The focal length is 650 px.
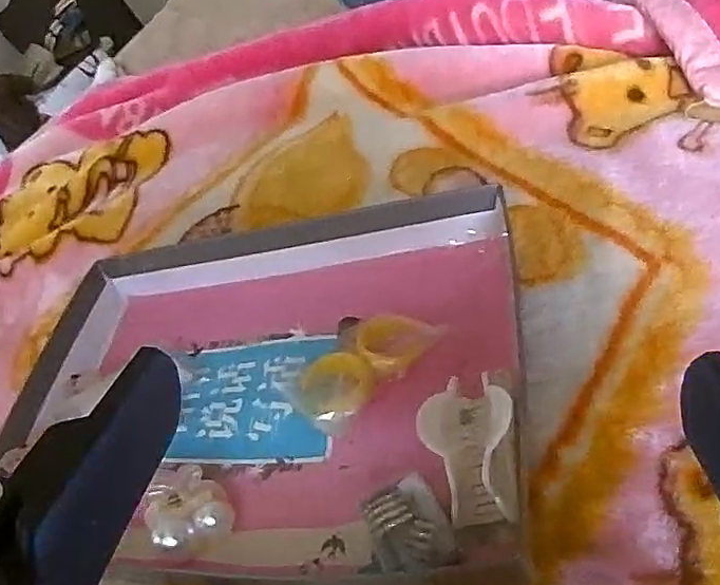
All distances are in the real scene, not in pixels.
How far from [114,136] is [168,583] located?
0.567 metres

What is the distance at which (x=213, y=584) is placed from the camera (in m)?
0.265

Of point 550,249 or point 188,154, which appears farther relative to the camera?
point 188,154

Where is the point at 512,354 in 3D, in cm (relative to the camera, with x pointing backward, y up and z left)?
(-32.1, -3.2, -7.6)

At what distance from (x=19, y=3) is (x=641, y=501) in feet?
7.924

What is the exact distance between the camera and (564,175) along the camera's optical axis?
1.319ft

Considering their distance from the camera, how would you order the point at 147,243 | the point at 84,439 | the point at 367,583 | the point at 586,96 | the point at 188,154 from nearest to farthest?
1. the point at 84,439
2. the point at 367,583
3. the point at 586,96
4. the point at 147,243
5. the point at 188,154

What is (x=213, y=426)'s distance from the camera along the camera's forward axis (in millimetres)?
354

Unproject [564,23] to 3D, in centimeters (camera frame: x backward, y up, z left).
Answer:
(-46.9, 21.3, -16.3)

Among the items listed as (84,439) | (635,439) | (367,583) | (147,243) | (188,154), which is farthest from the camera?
(188,154)

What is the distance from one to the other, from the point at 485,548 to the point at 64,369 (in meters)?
0.306

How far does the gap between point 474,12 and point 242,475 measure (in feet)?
1.349

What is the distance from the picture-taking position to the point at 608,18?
45.3 cm

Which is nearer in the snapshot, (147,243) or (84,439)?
(84,439)

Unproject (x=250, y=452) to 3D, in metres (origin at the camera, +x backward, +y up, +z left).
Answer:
(-0.334, -0.085, 0.058)

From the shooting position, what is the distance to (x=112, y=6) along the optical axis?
203.7 centimetres

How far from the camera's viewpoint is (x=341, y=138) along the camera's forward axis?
53.5cm

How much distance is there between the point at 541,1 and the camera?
18.64 inches

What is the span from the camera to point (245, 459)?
0.333 meters

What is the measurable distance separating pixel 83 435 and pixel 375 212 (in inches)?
12.51

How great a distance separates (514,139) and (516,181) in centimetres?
4.6

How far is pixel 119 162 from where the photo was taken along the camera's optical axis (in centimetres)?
63.1
